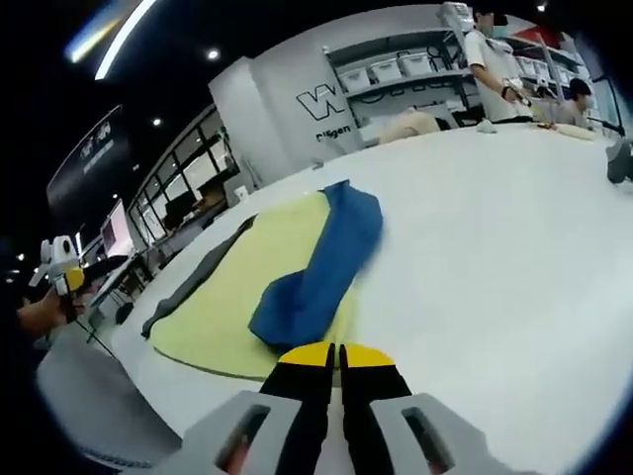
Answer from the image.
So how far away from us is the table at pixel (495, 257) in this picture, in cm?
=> 14.0
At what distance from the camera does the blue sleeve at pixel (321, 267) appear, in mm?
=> 192
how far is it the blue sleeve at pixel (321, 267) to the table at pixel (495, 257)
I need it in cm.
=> 16.0
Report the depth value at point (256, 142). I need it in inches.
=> 95.2
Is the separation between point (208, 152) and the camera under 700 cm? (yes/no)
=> Yes
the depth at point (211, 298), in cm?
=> 27.0
